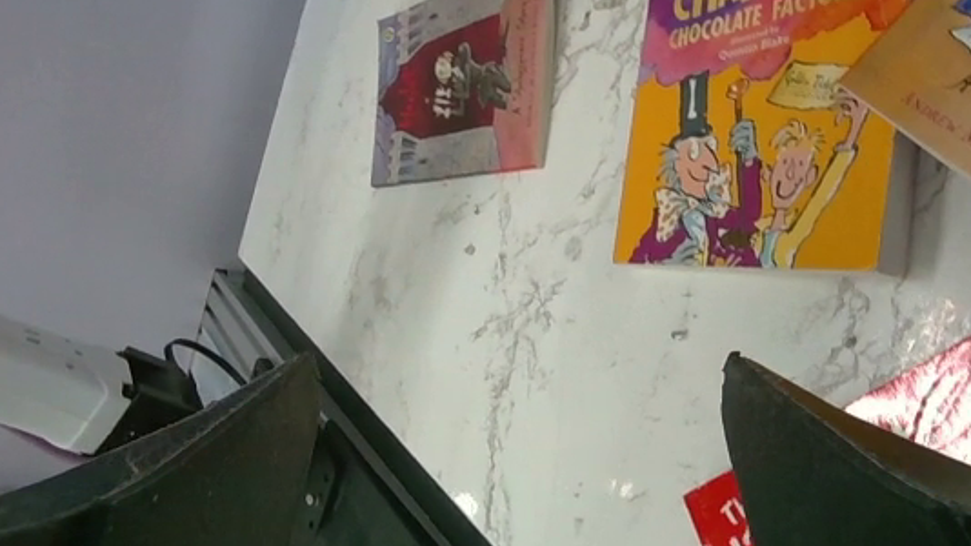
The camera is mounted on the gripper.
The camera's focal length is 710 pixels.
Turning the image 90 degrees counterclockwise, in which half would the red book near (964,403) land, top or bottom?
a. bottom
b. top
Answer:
b
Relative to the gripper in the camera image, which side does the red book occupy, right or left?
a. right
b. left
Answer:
a
